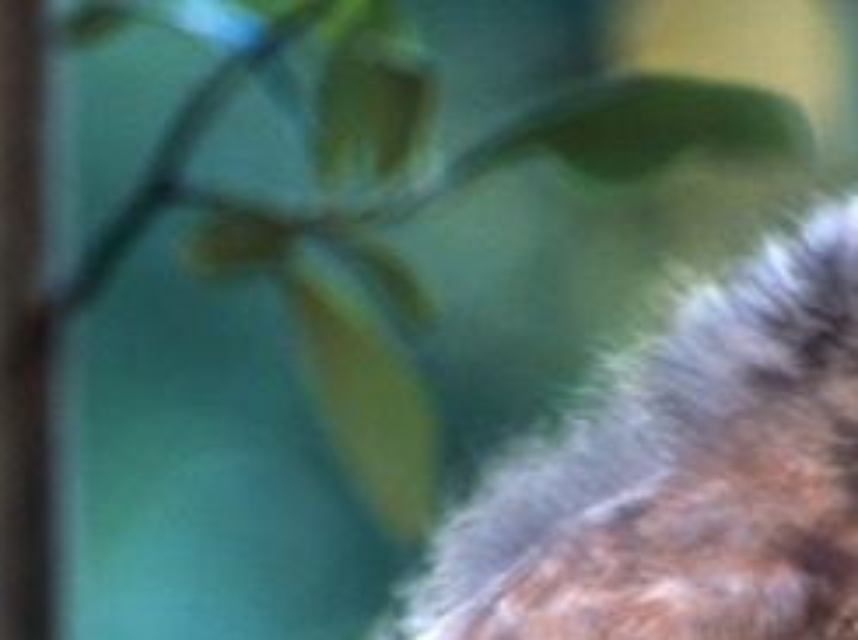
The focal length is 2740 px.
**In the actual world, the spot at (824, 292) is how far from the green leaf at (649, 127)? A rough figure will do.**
3 inches

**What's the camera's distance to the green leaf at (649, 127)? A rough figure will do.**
16 inches

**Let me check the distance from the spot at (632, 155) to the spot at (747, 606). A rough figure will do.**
4 inches

